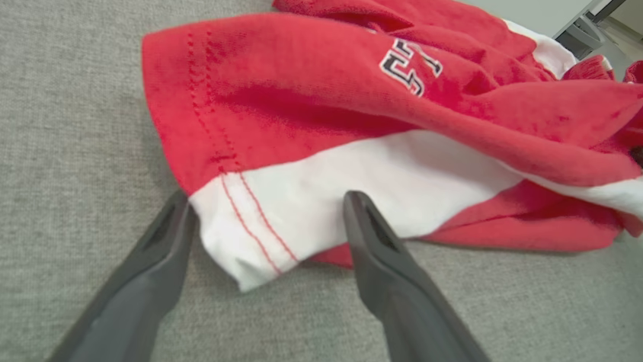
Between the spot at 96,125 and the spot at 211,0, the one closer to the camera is the spot at 96,125.
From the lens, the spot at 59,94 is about 102 mm away.
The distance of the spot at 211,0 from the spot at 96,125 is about 94 mm.
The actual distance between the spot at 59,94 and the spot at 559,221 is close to 208 mm.
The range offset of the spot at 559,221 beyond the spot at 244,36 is 82 mm.
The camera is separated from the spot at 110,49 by 121 mm.
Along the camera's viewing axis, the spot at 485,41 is 275 mm out.
